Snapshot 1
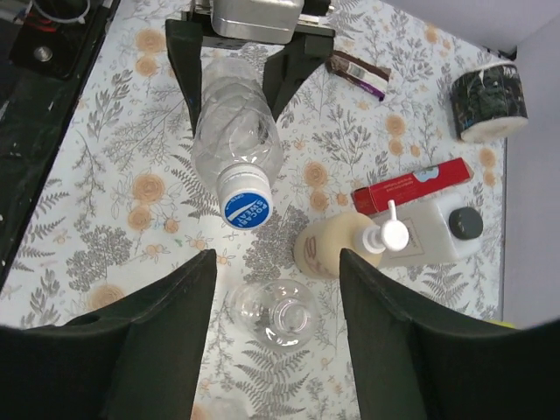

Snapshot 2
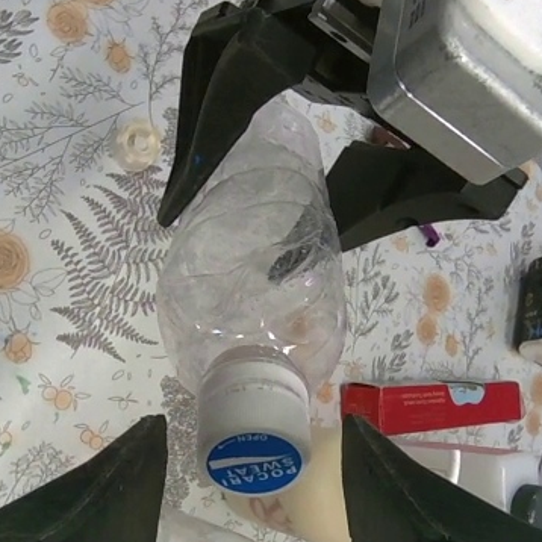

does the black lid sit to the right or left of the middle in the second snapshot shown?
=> right
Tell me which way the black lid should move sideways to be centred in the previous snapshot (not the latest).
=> left
